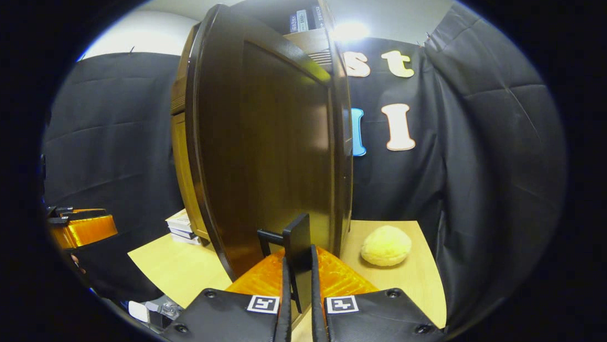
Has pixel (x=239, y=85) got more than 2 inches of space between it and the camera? Yes.
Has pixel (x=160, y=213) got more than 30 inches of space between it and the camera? Yes.
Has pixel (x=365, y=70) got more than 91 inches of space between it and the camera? No.
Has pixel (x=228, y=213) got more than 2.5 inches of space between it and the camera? Yes.
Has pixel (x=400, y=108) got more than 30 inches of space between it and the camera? Yes.
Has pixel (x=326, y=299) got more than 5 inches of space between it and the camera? No.
